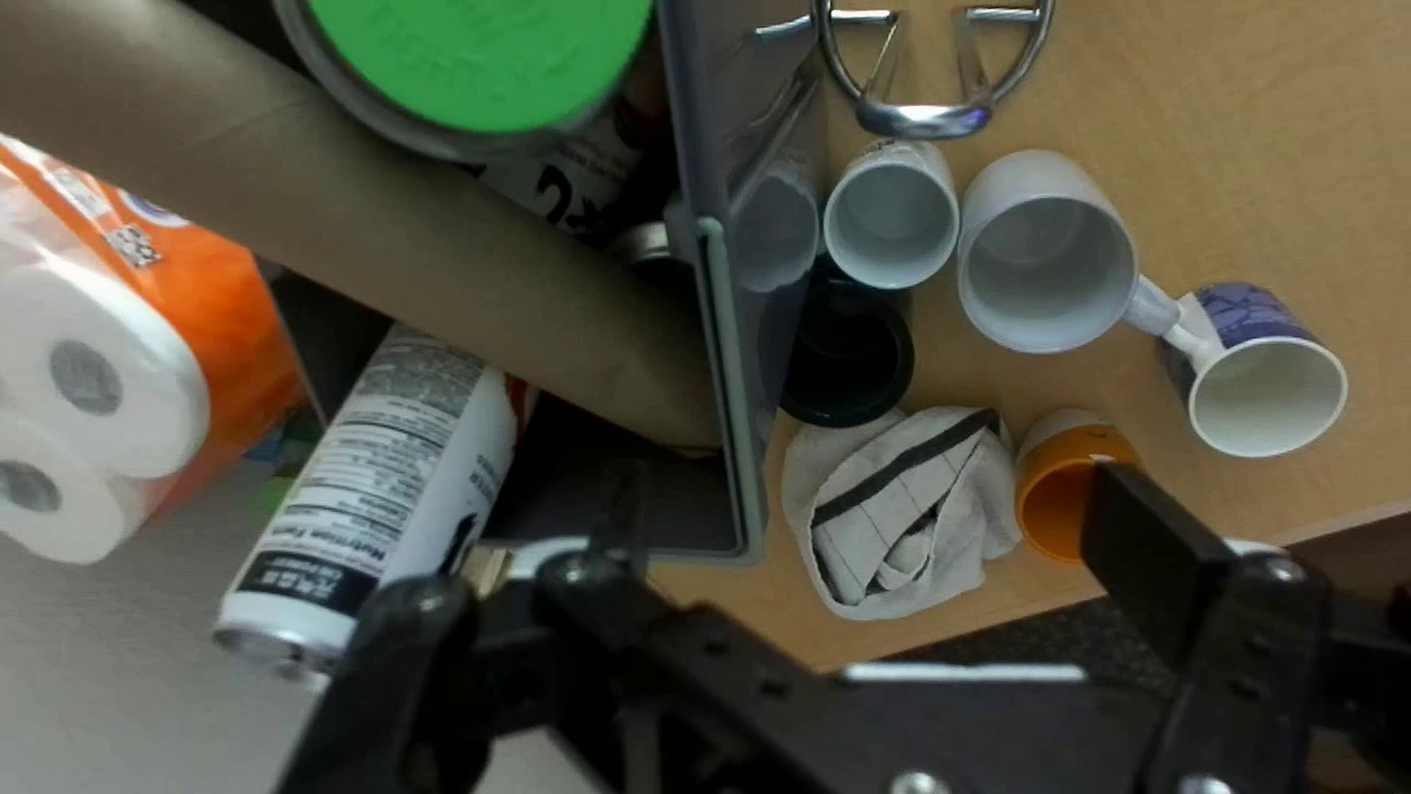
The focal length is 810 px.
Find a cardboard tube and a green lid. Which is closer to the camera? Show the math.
Cardboard tube: at (139, 92), depth ≈ 17.3 cm
Green lid: at (492, 64), depth ≈ 14.0 cm
Compare the depths: 14.0 < 17.3
Closer: green lid
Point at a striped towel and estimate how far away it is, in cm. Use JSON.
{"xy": [898, 483], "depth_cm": 59.7}
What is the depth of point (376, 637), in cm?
9.8
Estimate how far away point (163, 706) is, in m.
0.602
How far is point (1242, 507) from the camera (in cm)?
59.5
